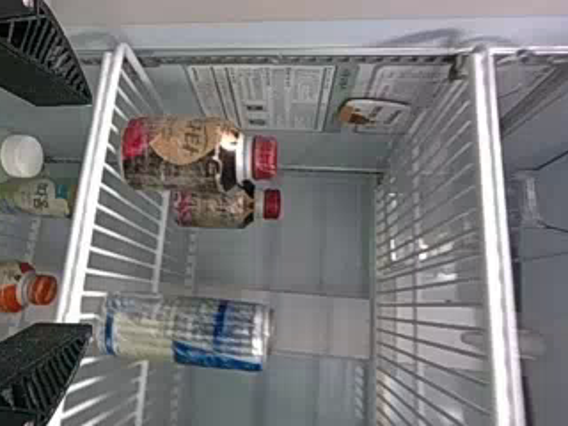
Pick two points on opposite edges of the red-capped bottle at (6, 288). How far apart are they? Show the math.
Physical size ≈ 6.0 cm
Edges: (5, 312), (9, 262)
Apparent size = √((9 − 5)² + (312 − 262)²) = 50 px
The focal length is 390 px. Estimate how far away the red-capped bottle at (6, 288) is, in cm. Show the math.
Depth = focal length × physical size / apparent size = 390 × 6.0 / 50 = 46.8 cm
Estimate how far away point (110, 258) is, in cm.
35.5
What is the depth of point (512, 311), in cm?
23.0
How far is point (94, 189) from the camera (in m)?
0.287
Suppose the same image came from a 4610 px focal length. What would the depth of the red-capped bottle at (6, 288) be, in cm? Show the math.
Depth = focal length × physical size / apparent size = 4610 × 6.0 / 50 = 553.2 cm
